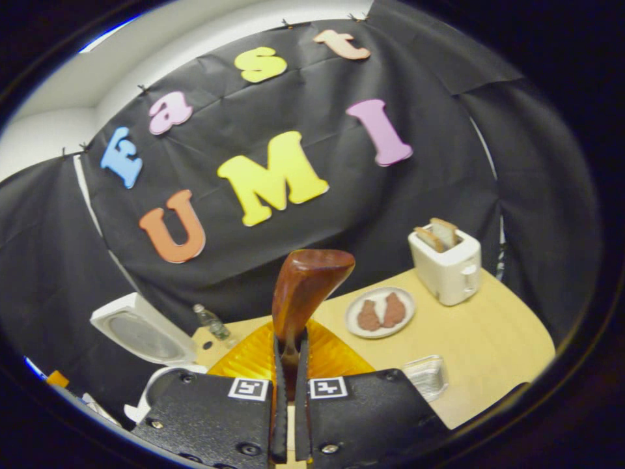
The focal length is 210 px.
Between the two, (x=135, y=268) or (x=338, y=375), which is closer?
(x=338, y=375)

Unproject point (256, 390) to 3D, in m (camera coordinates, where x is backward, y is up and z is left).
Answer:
(-0.055, -0.066, 0.018)

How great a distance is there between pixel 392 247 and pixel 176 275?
92.1 centimetres

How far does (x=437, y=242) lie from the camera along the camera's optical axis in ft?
1.478

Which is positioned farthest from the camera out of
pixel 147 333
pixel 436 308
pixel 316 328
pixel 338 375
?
pixel 436 308

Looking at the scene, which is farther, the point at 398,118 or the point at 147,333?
the point at 398,118

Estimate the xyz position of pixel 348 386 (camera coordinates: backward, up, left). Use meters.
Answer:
(-0.060, -0.066, -0.017)

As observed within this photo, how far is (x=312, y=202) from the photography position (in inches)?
29.81

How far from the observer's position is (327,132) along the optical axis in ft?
2.285

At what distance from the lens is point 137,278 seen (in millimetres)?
725

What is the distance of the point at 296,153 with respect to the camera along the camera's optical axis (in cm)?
71.9

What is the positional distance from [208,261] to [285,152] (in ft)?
1.928

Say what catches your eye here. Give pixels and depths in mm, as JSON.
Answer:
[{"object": "brown wooden spoon", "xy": [303, 290], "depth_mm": 91}]

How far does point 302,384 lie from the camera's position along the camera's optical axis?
2.59 inches

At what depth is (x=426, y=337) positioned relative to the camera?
382 mm

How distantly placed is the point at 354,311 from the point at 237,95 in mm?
999

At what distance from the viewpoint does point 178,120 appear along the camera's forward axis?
64.1cm

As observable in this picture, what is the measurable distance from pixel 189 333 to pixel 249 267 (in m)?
0.633
